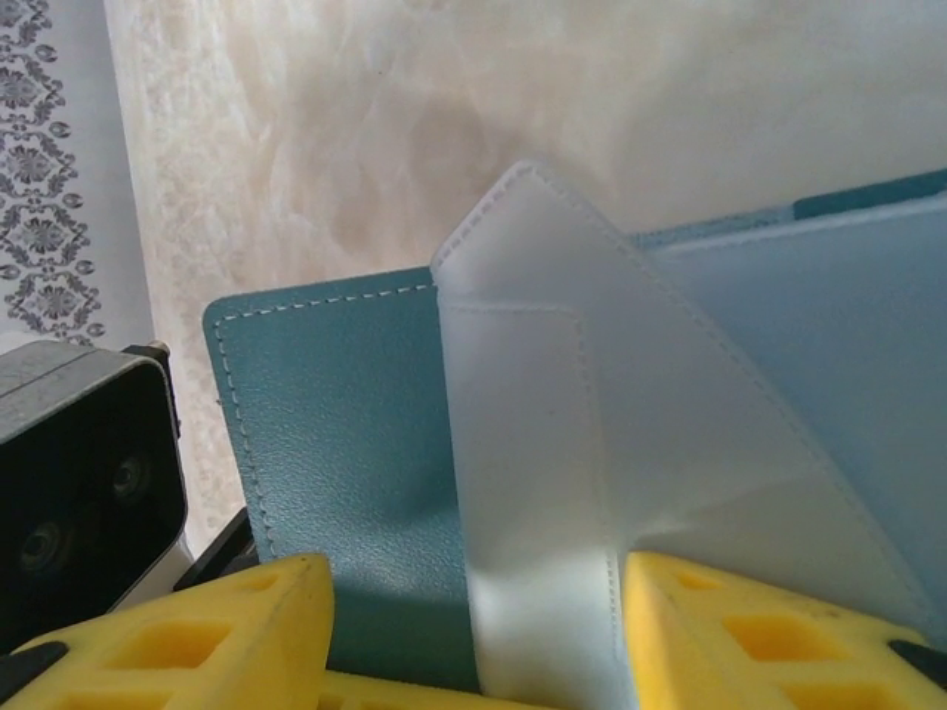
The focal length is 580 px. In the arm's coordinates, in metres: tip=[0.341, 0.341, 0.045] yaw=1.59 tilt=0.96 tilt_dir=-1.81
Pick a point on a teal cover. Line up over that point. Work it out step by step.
Teal cover: at (341, 459)
Spot straight below the gripper: (496, 572)
Error right in the image ≈ -0.022 m
Error up in the image ≈ 0.017 m
Image right, in the arm's axes = (cos(yaw), sin(yaw)) = (cos(1.59), sin(1.59)) = (-0.019, 1.000)
Image up, in the arm's axes = (-sin(yaw), cos(yaw)) = (-1.000, -0.019)
Move = error right * image right + error up * image up = -0.022 * (-0.019, 1.000) + 0.017 * (-1.000, -0.019) = (-0.017, -0.022) m
Goal = tip + move = (0.341, 0.341) + (-0.017, -0.022) = (0.324, 0.319) m
Distance to move = sqrt((-0.017)^2 + (-0.022)^2) = 0.028 m
Lined up before the move (within 0.02 m)? 0.028 >= 0.02, so no
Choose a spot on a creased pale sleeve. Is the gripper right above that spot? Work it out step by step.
Creased pale sleeve: at (548, 444)
Spot straight below the gripper: (496, 572)
Error right in the image ≈ 0.006 m
Error up in the image ≈ 0.024 m
Image right, in the arm's axes = (cos(yaw), sin(yaw)) = (cos(1.59), sin(1.59)) = (-0.019, 1.000)
Image up, in the arm's axes = (-sin(yaw), cos(yaw)) = (-1.000, -0.019)
Move = error right * image right + error up * image up = 0.006 * (-0.019, 1.000) + 0.024 * (-1.000, -0.019) = (-0.024, 0.006) m
Goal = tip + move = (0.341, 0.341) + (-0.024, 0.006) = (0.317, 0.347) m
Distance to move = sqrt((-0.024)^2 + 0.006^2) = 0.025 m
Lined up (within 0.02 m)? 0.025 >= 0.02, so no
